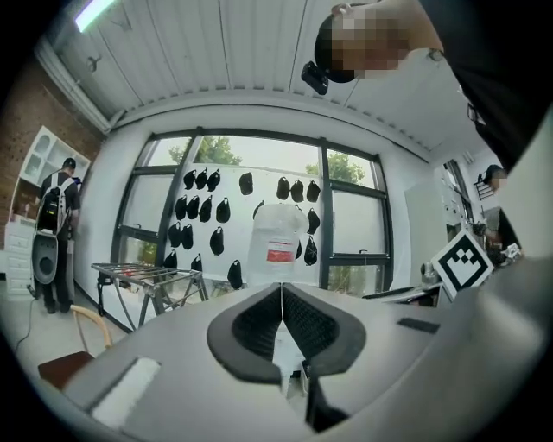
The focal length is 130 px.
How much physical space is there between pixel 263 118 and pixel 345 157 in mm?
1179

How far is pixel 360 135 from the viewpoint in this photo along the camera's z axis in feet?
4.472

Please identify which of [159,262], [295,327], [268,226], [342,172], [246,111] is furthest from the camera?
[342,172]

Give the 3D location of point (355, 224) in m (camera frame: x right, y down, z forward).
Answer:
(0.863, 0.055, 1.338)

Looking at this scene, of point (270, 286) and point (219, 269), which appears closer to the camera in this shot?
point (270, 286)

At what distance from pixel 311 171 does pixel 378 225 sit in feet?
3.487

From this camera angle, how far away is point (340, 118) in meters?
1.256

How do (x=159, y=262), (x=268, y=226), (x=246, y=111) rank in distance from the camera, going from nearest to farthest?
(x=268, y=226) → (x=159, y=262) → (x=246, y=111)

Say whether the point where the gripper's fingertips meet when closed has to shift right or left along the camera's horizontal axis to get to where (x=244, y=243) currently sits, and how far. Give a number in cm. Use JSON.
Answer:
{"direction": "left", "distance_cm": 33.0}

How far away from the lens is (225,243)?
3.957ft

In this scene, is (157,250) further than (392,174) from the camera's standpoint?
No

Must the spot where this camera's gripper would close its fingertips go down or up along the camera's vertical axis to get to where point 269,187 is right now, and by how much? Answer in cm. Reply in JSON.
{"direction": "up", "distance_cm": 39.6}

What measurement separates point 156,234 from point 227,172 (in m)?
1.029

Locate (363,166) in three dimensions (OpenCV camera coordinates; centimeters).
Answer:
(122.7, -78.1, 161.7)

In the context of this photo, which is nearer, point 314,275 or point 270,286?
point 270,286

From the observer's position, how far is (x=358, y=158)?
163.3 centimetres

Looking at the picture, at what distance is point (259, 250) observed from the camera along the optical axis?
0.638 meters

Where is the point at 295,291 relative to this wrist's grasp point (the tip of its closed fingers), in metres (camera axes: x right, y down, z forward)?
(0.005, 0.002, -0.017)

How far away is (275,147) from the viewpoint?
1508 mm

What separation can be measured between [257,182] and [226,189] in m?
0.340

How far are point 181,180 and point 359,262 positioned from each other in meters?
2.160

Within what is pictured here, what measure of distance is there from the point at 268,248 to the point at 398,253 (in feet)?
5.044

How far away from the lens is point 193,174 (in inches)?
50.95

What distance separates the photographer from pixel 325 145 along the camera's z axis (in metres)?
1.484

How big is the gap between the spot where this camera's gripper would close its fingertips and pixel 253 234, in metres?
0.598

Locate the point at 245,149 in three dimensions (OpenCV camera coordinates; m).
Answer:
(-0.399, -0.862, 1.462)

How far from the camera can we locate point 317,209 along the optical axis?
1353 millimetres
